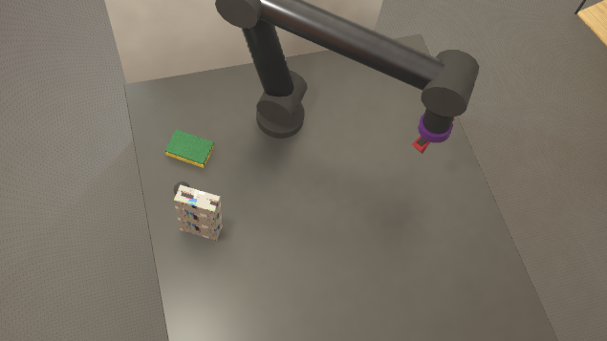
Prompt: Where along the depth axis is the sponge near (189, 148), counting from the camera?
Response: 159 centimetres

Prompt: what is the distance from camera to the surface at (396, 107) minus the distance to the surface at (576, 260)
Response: -65 centimetres

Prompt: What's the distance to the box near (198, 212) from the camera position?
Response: 139 centimetres

